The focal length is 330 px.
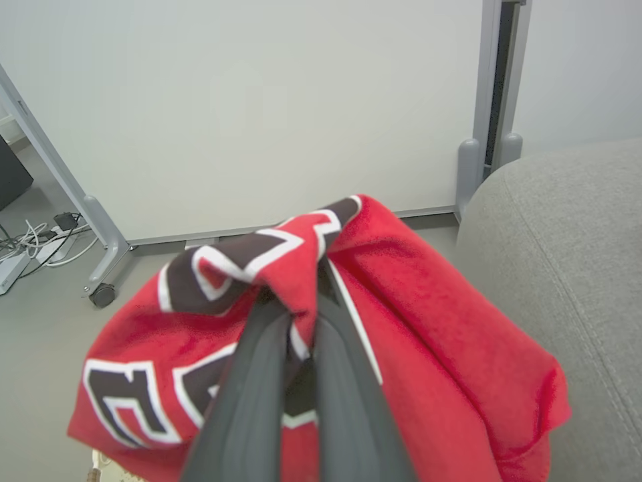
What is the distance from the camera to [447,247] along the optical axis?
2.637ft

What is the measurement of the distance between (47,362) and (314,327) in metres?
0.986

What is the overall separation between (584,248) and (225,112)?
0.651 meters

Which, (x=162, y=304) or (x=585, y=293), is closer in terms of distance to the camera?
(x=162, y=304)

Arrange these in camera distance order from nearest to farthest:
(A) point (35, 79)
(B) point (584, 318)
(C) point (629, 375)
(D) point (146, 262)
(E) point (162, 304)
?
(E) point (162, 304), (C) point (629, 375), (B) point (584, 318), (A) point (35, 79), (D) point (146, 262)

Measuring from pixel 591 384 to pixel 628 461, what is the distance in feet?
0.154

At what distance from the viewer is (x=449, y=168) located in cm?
73.6

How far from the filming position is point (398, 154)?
72.2 cm

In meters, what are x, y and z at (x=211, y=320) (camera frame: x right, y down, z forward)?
(-0.027, 0.020, 0.080)

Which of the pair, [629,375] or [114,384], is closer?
[114,384]

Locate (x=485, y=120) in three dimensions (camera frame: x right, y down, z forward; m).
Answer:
(0.328, -0.241, 0.665)

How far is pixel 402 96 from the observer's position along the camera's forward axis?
64.3cm

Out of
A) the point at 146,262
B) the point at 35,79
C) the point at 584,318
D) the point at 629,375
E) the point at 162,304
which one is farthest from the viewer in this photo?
the point at 146,262

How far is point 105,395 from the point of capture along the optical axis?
3.00 inches

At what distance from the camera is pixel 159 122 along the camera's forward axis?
707 mm

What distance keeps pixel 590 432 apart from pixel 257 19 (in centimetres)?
69.3

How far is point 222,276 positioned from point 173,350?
0.081ft

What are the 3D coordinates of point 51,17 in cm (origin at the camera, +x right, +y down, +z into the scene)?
(-52.4, -43.6, 57.9)

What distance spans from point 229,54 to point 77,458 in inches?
31.75

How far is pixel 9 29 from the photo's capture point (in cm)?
59.6

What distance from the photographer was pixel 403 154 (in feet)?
2.366

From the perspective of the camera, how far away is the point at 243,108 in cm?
67.5

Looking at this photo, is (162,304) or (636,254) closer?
(162,304)
